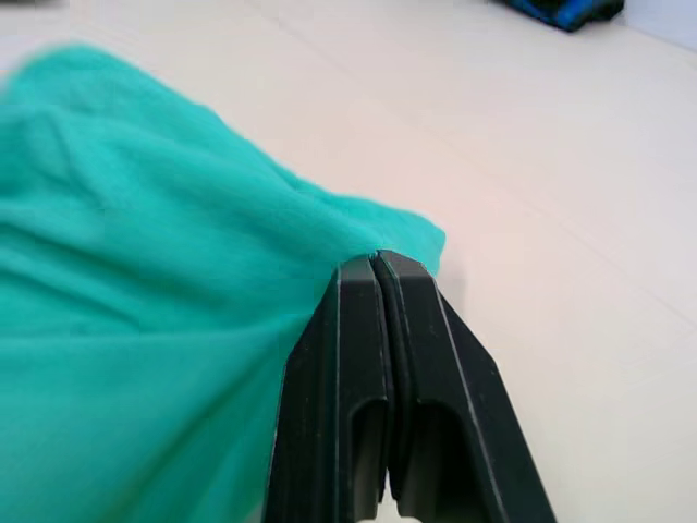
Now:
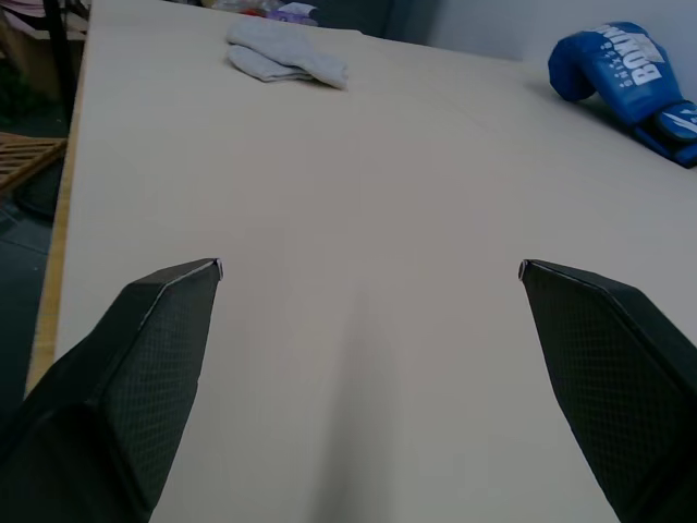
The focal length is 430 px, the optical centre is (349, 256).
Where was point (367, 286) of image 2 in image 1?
out of view
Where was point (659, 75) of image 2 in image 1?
out of view
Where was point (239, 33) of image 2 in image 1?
out of view
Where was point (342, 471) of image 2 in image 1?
out of view
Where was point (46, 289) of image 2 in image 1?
out of view
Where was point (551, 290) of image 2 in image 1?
on the gripper
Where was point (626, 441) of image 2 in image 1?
on the gripper
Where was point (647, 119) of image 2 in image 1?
out of view
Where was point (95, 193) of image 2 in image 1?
out of view
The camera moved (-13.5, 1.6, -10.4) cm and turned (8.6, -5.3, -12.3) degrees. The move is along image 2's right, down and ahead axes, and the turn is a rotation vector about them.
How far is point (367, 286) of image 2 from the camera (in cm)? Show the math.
Match in image 1: out of view, so can't triangulate
Estimated depth ~ 21.1 cm
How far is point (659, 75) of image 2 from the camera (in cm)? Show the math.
Match in image 1: out of view, so can't triangulate
Estimated depth ~ 61.0 cm
